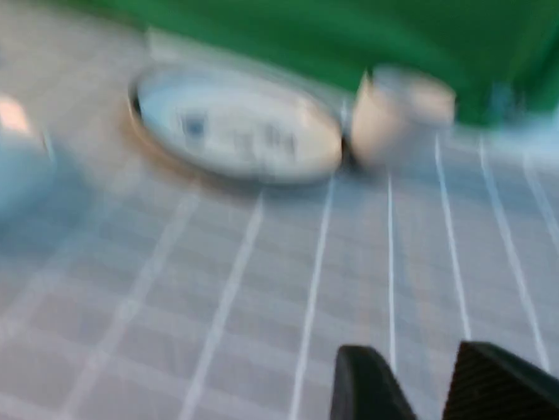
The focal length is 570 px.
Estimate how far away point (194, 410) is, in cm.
25.6
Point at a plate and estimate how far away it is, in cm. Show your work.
Pixel: (244, 127)
Opposite edges: (130, 109), (341, 141)
Size in the image = √((341 − 130)² + (141 − 109)²) = 213 px
Real size ≈ 17.2 cm
Depth = focal length × real size / size in the image = 570 × 17.2 / 213 = 46.0 cm
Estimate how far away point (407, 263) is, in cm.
38.1
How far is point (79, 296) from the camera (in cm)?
29.2
